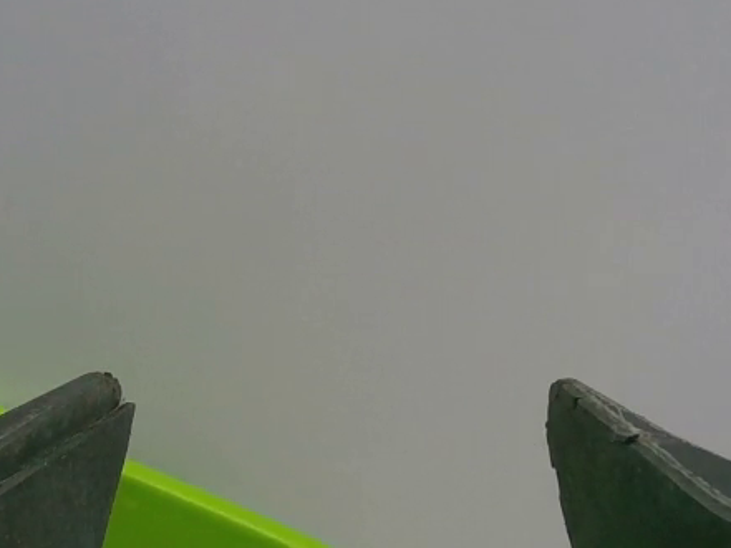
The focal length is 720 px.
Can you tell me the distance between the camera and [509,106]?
1.529 ft

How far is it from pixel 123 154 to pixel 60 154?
0.119 feet

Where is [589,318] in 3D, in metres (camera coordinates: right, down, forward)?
(0.162, 0.033, 0.519)

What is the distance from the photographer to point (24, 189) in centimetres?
43.0

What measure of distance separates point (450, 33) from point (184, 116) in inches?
6.69

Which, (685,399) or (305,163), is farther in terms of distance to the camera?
(685,399)

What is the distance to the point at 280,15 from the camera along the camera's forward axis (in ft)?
1.42

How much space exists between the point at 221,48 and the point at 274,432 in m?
0.26

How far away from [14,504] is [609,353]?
0.49 m

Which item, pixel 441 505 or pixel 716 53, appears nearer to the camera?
pixel 716 53

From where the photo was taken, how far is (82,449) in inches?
4.81

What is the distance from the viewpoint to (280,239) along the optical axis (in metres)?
0.47

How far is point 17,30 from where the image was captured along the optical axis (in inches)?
16.02

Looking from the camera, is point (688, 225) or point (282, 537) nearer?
point (282, 537)

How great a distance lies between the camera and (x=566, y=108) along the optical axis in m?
0.47

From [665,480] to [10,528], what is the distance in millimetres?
89

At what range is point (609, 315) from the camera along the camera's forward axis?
0.52m

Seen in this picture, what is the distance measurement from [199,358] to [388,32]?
241mm

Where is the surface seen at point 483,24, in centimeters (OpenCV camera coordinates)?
(7.2, -15.3, 44.8)

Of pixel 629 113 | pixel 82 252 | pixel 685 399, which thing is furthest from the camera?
pixel 685 399

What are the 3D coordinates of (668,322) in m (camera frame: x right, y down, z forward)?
(0.221, 0.035, 0.523)

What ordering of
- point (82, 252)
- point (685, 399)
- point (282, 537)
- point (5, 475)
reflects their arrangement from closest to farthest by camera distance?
1. point (5, 475)
2. point (282, 537)
3. point (82, 252)
4. point (685, 399)

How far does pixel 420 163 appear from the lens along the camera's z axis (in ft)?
1.53
